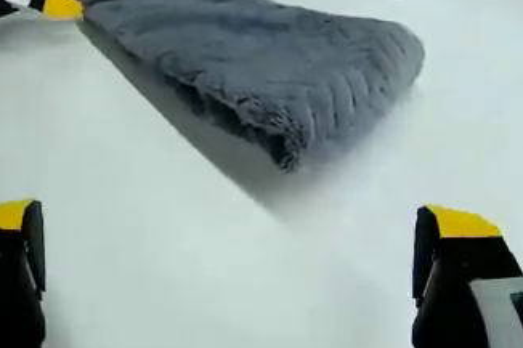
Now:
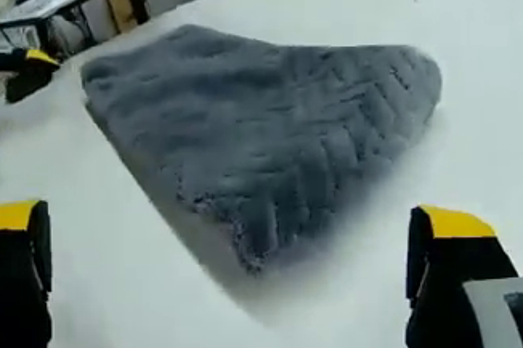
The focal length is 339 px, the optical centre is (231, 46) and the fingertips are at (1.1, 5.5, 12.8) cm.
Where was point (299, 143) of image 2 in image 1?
[323, 73]
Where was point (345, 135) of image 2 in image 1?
[359, 73]
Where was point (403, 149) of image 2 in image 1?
[397, 99]
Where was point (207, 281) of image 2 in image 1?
[220, 177]
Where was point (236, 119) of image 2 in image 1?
[257, 50]
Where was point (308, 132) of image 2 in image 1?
[328, 67]
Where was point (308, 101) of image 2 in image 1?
[320, 48]
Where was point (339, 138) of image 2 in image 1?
[354, 75]
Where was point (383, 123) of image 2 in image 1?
[386, 72]
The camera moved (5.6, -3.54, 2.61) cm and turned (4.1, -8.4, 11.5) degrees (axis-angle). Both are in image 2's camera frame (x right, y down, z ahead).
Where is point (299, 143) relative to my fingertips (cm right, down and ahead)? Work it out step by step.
In image 1: (323, 73)
Lens distortion: small
Corrected for the turn = (323, 73) rotated by (-4.1, 8.4, -11.5) degrees = (386, 74)
Parallax in x = 386 - 299 = 87 px
Pixels from centre = 386 - 231 = 155 px
Depth = (focal length * move right - pixels from centre * move ahead) / parallax = (339 * 5.6 - 155 * 2.61) / 87 = (1898.4 - 404.55) / 87 = 1493.85 / 87 = 17.2 cm
Right of the camera: about 3.6 cm
Down from the camera: about 5.1 cm
From the fingertips = (right, down, depth) - fingertips = (3.6, 5.1, 17.2) - (1.1, 5.5, 12.8) = (2.5, -0.4, 4.4) cm
Would closing now pinch that exact spot? no
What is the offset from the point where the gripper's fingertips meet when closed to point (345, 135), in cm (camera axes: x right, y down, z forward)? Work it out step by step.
In image 1: (359, 73)
Lens distortion: small
Corrected for the turn = (359, 73) rotated by (-4.1, 8.4, -11.5) degrees = (426, 67)
Parallax in x = 426 - 345 = 81 px
Pixels from centre = 426 - 231 = 195 px
Depth = (focal length * move right - pixels from centre * move ahead) / parallax = (339 * 5.6 - 195 * 2.61) / 81 = (1898.4 - 508.95) / 81 = 1389.45 / 81 = 17.2 cm
Right of the camera: about 6.2 cm
Down from the camera: about 4.8 cm
From the fingertips = (right, down, depth) - fingertips = (6.2, 4.8, 17.2) - (1.1, 5.5, 12.8) = (5.1, -0.7, 4.4) cm
Would closing now pinch that exact spot? no
